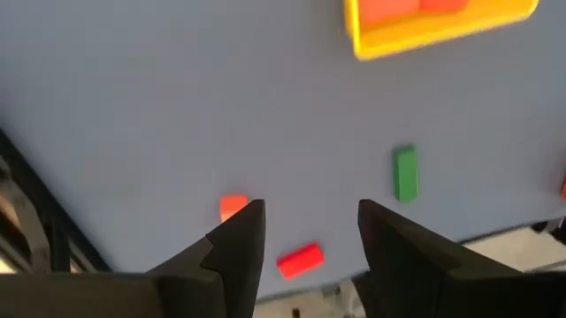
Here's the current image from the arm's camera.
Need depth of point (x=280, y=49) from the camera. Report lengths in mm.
265mm.

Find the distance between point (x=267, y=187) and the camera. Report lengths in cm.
33.6cm.

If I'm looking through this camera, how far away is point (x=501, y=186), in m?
0.405m.

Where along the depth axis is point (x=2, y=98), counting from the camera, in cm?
24.3cm.

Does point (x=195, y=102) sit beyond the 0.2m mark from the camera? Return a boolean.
True

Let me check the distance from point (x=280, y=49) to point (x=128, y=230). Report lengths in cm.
26.3cm.

